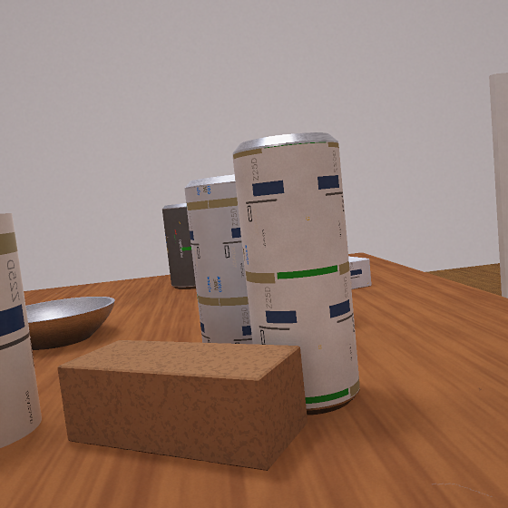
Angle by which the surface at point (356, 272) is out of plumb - 0 deg
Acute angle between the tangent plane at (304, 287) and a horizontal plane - 90 deg
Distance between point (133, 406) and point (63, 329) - 8.7 inches
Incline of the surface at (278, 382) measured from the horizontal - 90 deg
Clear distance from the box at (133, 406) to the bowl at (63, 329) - 6.1 inches
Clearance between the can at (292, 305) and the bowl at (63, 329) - 7.9 inches
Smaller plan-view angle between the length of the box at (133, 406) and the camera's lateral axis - 26 deg
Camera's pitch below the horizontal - 6 deg
